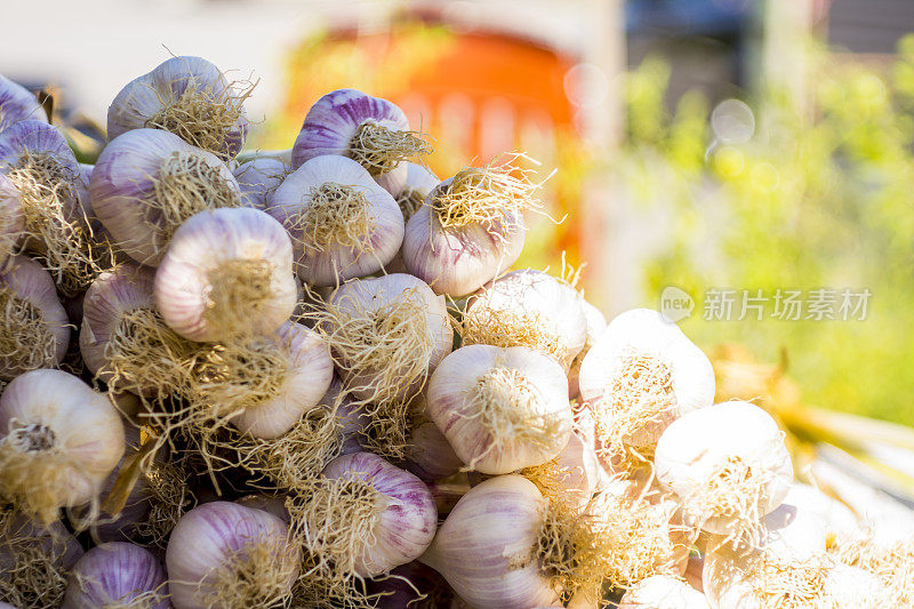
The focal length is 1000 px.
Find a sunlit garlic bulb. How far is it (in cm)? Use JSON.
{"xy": [642, 381], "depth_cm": 36.7}
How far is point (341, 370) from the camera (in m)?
0.357
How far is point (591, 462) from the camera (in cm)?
37.9
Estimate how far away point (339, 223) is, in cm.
34.7
